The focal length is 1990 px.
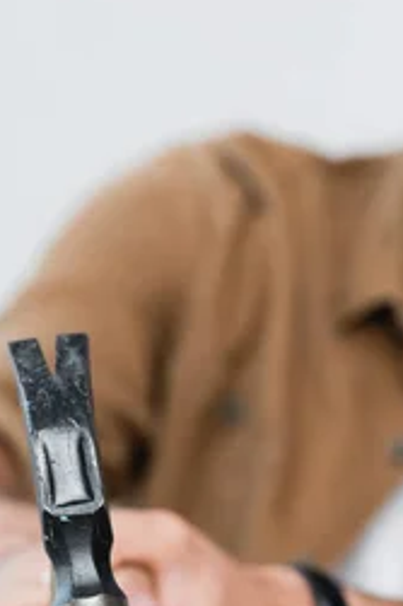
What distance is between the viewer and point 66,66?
3.23m

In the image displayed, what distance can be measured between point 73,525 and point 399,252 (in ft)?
3.79

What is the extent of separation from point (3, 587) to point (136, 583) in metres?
0.08

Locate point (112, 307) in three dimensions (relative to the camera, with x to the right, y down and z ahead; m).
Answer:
(-0.08, 0.00, 1.83)

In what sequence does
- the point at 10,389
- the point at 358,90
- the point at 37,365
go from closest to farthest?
the point at 37,365 < the point at 10,389 < the point at 358,90

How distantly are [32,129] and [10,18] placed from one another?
0.18 meters

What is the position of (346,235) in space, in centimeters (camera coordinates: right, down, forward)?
(15, -7, 202)

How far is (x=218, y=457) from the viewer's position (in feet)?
6.27

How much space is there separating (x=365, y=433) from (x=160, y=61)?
1.45 meters

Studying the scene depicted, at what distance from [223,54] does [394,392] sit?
141cm

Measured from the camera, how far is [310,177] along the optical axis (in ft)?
6.68

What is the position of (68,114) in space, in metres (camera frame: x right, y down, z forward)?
(-0.21, -0.30, 3.22)

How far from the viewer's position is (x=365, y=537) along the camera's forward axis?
1.87m

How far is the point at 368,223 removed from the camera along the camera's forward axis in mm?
2010

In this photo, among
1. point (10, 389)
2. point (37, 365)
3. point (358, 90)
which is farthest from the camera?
point (358, 90)

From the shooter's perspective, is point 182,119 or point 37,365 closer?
point 37,365

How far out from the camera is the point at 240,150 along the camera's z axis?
2022 mm

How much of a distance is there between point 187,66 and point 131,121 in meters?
0.13

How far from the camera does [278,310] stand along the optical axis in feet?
6.30

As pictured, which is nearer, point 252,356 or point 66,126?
point 252,356

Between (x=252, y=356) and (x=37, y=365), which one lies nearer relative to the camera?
(x=37, y=365)

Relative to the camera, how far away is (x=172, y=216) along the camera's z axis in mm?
1930

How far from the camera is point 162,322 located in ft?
6.24
